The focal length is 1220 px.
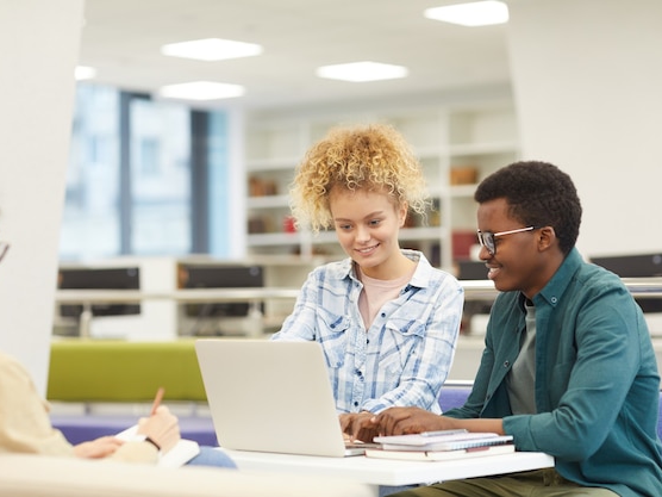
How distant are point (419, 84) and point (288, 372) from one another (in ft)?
37.6

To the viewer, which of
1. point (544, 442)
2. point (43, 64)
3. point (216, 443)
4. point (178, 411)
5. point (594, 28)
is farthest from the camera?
point (594, 28)

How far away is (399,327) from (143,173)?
12.7 m

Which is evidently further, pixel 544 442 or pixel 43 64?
pixel 43 64

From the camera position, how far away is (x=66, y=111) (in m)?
4.53

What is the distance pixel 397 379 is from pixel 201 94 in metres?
11.7

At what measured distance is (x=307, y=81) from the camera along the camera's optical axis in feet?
44.0

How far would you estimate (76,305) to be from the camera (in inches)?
383

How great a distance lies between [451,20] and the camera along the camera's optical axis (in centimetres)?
1006

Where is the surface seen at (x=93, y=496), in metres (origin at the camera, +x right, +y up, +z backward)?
(-0.29, -0.31, -1.51)

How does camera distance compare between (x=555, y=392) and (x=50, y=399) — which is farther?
(x=50, y=399)

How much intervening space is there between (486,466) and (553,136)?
6.99 meters

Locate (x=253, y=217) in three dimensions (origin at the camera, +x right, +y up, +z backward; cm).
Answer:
(-100, 40, -1565)

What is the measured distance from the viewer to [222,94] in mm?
14265

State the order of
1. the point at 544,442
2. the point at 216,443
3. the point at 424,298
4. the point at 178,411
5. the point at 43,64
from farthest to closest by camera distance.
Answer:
the point at 178,411 > the point at 216,443 > the point at 43,64 > the point at 424,298 > the point at 544,442

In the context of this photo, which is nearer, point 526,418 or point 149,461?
point 149,461

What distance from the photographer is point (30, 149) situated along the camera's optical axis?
14.5ft

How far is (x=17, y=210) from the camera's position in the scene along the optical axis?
444 cm

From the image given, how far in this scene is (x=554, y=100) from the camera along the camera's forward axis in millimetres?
8988

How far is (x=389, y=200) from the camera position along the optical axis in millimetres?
2982

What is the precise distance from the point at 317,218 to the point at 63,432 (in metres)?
3.10

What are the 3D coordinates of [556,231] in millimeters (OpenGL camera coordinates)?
(486, 36, -2626)

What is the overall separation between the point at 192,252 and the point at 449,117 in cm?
401
